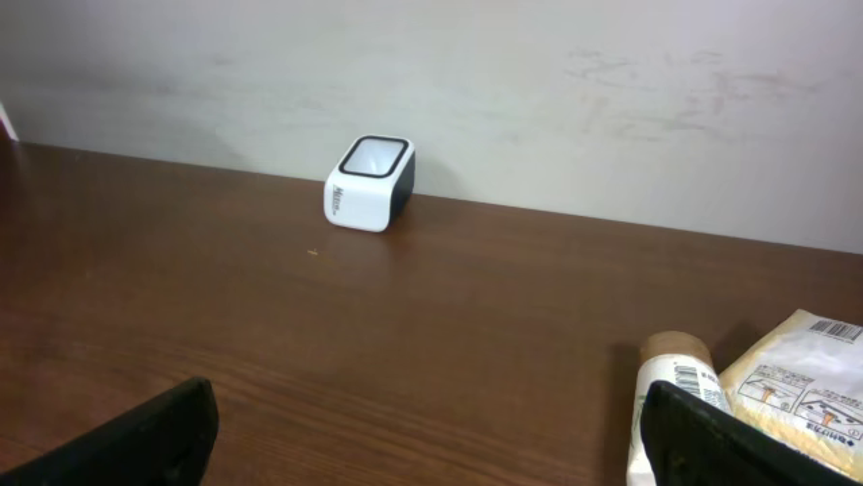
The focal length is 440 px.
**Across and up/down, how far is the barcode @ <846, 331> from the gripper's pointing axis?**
28.9 centimetres to the right; 11.1 centimetres down

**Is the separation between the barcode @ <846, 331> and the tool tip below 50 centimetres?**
Yes

